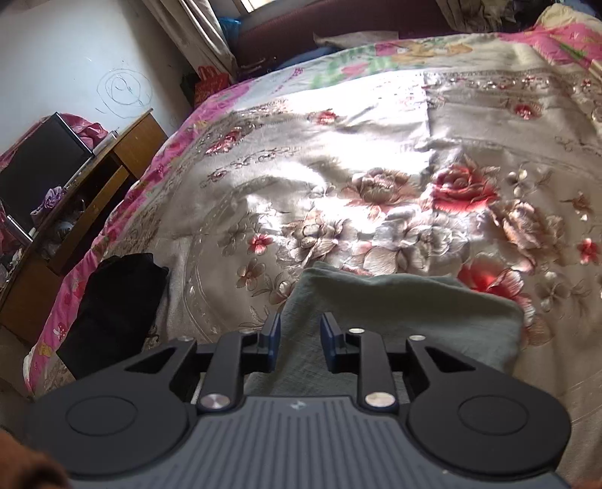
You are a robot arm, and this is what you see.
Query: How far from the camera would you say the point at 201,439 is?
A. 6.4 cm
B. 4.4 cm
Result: B.
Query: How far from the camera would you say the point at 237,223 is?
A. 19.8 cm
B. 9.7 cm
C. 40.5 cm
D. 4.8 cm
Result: C.
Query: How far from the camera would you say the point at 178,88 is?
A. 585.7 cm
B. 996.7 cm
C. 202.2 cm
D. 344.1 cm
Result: C.
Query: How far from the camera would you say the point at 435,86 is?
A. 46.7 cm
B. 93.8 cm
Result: A.
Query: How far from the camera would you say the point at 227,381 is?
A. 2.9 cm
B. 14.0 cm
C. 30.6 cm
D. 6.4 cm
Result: D.
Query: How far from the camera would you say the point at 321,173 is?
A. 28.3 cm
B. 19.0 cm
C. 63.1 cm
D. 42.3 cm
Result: D.
